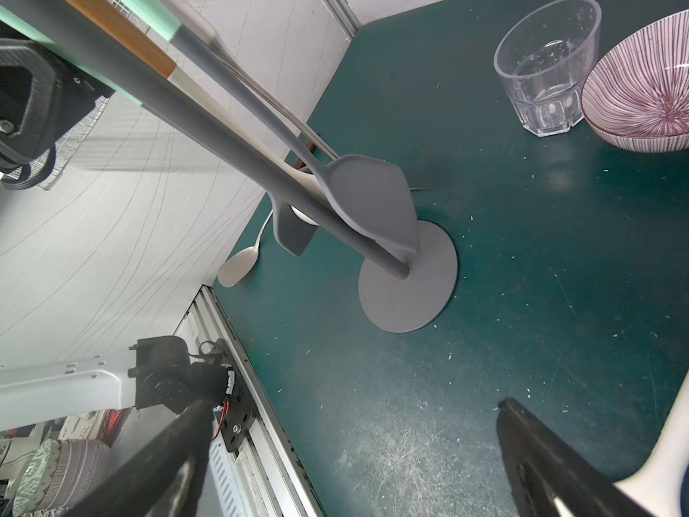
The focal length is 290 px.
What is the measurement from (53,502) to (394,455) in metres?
0.740

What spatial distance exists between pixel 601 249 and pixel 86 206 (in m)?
0.799

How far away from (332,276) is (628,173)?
1.163 ft

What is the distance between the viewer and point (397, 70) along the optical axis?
56.3 cm

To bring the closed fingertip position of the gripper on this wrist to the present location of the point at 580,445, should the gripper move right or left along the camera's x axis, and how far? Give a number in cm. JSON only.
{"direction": "right", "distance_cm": 17.3}

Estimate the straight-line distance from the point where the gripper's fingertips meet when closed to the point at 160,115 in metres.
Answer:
0.191

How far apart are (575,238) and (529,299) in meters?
0.067

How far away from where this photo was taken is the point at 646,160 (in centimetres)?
25.2

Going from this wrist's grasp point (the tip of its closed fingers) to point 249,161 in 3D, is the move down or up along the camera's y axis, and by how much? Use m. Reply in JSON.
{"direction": "up", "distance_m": 0.115}

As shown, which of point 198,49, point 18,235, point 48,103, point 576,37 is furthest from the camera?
point 18,235

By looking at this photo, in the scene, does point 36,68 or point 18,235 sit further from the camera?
point 18,235

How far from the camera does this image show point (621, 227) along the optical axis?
0.808 feet

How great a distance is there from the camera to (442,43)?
1.663 ft

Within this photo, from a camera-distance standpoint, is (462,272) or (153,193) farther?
(153,193)

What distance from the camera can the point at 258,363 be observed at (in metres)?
0.494

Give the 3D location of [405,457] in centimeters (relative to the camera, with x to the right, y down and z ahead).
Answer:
(6.1, 18.3, 29.0)

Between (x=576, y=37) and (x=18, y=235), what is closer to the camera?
(x=576, y=37)

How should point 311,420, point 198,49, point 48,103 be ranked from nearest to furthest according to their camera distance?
point 198,49 < point 48,103 < point 311,420

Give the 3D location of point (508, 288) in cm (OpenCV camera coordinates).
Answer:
(16.4, 2.8, 28.7)

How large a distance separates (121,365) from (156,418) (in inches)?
13.02

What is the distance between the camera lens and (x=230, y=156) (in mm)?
206

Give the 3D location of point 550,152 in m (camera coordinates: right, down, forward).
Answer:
(0.226, -0.109, 0.311)

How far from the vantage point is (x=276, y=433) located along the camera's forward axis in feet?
1.337

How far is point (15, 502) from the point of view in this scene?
602 mm

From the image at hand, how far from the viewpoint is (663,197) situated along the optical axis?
0.235 m

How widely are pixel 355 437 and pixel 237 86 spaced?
0.335 meters

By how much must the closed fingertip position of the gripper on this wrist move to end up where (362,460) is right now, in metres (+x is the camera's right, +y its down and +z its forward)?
(0.017, 0.154, 0.220)
